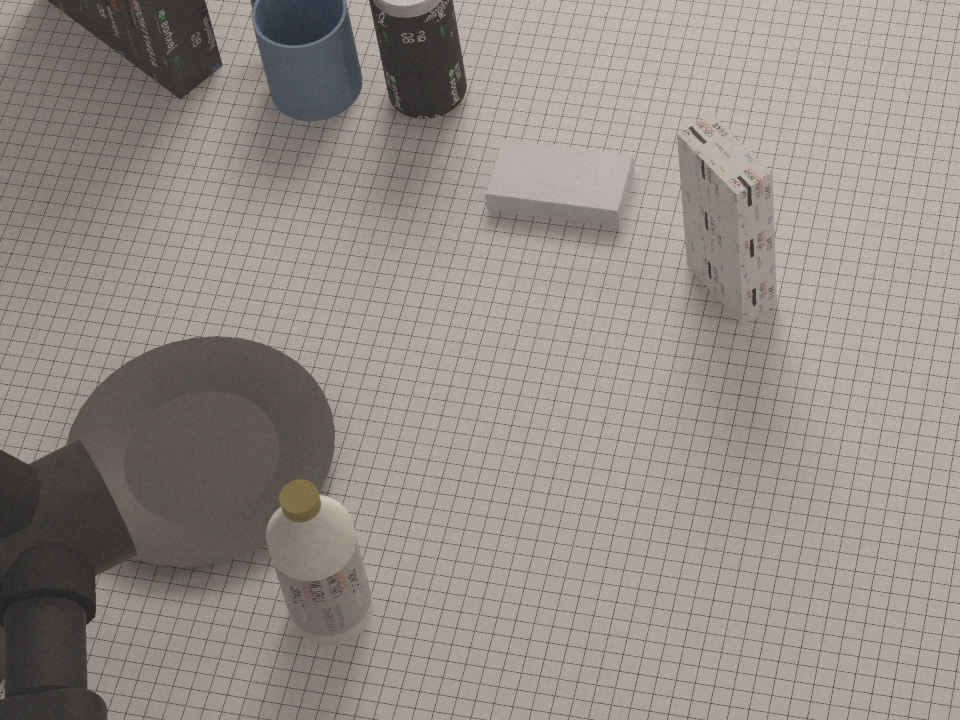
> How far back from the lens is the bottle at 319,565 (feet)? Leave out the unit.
7.1
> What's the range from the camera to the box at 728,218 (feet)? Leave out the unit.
7.5
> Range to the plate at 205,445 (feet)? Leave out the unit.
7.8
